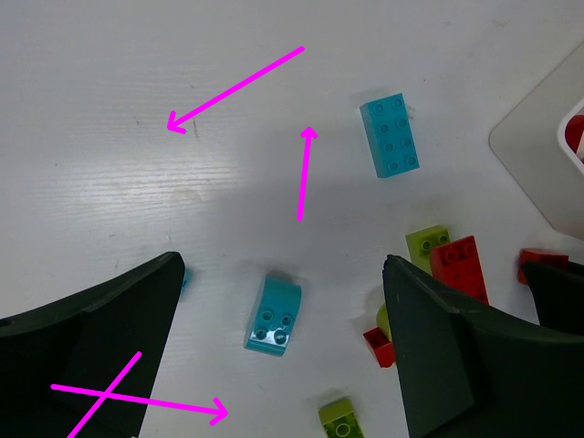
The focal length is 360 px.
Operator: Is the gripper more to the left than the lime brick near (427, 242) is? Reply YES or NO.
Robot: YES
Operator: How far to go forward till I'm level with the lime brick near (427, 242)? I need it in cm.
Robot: approximately 10.0 cm
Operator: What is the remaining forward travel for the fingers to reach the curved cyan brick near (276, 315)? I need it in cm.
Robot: approximately 4.0 cm
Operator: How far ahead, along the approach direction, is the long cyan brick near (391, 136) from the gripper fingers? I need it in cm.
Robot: approximately 15.9 cm
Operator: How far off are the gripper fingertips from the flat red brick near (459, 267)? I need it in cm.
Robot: approximately 18.4 cm
